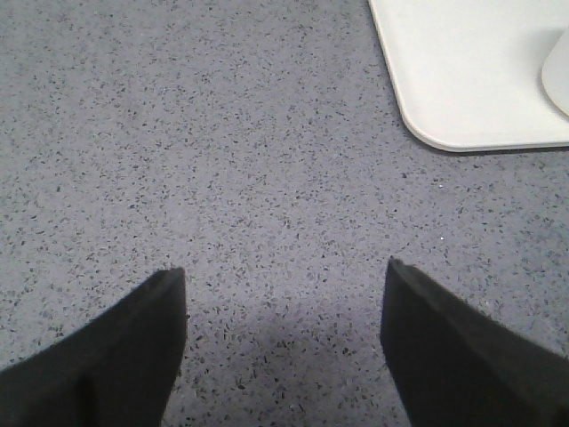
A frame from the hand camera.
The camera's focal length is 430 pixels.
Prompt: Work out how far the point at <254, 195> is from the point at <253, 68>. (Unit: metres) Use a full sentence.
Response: The point at <254, 195> and the point at <253, 68> sit about 0.113 metres from each other.

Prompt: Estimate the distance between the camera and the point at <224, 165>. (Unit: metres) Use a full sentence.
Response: The scene depth at the point at <224, 165> is 0.284 metres.

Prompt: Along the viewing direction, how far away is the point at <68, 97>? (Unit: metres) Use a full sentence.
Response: In camera coordinates, the point at <68, 97> has a depth of 0.308 metres.

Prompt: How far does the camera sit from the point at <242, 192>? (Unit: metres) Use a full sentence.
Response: The z-distance from the camera to the point at <242, 192> is 0.274 metres.

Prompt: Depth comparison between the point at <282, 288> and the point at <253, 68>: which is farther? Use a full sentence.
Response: Of the two, the point at <282, 288> and the point at <253, 68>, the farther is the point at <253, 68>.

